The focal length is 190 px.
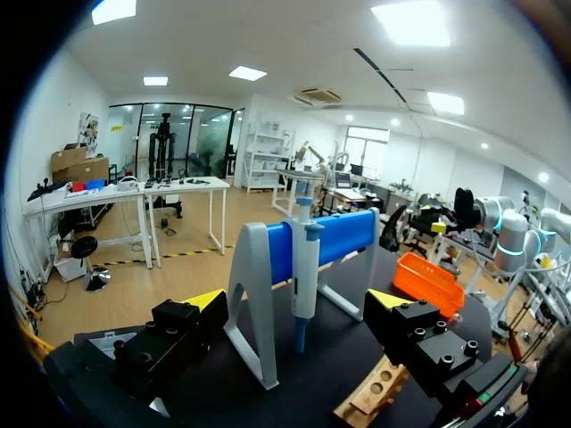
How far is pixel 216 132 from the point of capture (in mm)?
4842

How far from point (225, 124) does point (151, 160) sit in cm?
348.9

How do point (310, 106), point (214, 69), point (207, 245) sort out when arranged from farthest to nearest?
point (310, 106) > point (214, 69) > point (207, 245)

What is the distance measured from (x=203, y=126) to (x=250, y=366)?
5.84 m

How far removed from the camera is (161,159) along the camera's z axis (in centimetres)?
213.5

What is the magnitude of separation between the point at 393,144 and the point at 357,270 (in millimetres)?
5515

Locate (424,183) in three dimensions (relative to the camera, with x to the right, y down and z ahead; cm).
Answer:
(345.8, -108.4, 416.4)

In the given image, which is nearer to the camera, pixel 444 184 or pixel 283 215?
pixel 283 215

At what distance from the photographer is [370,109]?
3485 millimetres

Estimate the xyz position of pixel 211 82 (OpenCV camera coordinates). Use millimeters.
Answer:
(-1890, -3200, 3095)

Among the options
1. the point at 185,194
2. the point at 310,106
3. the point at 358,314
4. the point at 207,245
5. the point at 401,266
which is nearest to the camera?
the point at 358,314

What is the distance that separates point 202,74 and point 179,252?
3.50m

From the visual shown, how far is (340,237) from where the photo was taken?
286mm

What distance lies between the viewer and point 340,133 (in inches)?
237.05

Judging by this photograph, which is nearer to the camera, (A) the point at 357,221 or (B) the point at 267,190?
(A) the point at 357,221

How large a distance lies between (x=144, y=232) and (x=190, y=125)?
4462 millimetres

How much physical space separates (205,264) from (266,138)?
3810 mm

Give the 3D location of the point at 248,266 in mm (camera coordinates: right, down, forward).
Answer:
(-49, 45, 191)

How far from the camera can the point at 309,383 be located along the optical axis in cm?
25.0

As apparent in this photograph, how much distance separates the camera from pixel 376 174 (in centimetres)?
537.1

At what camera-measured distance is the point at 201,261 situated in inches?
67.07

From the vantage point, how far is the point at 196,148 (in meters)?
4.68

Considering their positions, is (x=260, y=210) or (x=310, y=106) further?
(x=310, y=106)
